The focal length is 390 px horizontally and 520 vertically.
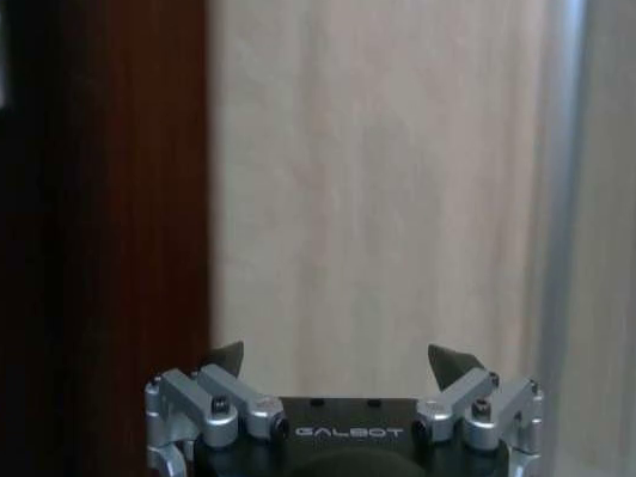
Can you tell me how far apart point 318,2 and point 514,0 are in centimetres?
30.0

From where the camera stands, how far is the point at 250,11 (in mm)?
263

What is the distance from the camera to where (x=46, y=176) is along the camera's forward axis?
0.282 metres

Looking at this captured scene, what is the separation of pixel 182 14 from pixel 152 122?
50 millimetres

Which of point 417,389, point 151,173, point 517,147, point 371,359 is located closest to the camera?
point 151,173

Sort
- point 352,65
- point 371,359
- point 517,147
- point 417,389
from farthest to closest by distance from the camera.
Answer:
point 517,147, point 417,389, point 371,359, point 352,65

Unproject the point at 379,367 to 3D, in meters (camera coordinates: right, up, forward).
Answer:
(0.060, -0.094, 0.380)

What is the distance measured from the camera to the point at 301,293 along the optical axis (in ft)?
1.032

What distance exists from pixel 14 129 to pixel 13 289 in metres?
0.086

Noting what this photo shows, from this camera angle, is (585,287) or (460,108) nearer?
(460,108)

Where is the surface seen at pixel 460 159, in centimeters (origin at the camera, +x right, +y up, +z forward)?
(15.7, 6.5, 42.7)

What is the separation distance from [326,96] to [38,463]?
31.1 centimetres

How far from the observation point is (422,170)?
15.30 inches

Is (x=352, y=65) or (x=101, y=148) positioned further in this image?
(x=352, y=65)

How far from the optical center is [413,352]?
1.343ft

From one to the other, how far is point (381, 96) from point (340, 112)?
5.0cm

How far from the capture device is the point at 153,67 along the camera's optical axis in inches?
8.69

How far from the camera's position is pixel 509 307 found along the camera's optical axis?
0.530 m

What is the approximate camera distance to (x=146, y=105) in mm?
223

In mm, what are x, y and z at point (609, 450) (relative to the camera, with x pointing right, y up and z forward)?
(387, -211, 521)

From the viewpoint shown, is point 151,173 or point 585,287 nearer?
point 151,173

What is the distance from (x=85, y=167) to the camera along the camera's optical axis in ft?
0.849

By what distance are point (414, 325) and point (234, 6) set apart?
28.3cm
